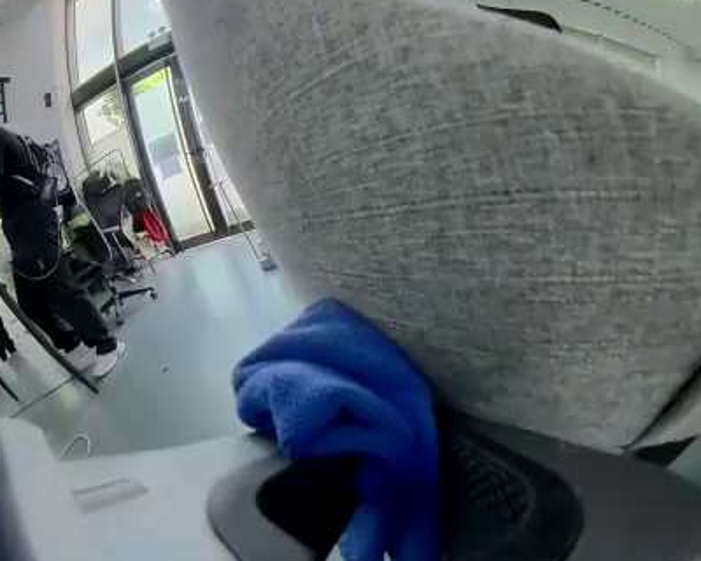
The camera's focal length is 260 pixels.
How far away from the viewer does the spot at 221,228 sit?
11.1 feet

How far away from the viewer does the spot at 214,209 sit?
10.7 feet

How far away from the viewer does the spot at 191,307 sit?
5.7 feet

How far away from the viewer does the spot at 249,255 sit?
8.1 feet

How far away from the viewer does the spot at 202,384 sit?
3.4 feet

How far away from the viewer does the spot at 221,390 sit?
3.3 feet

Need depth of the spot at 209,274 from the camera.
7.5 feet

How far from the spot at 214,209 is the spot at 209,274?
4.6 feet

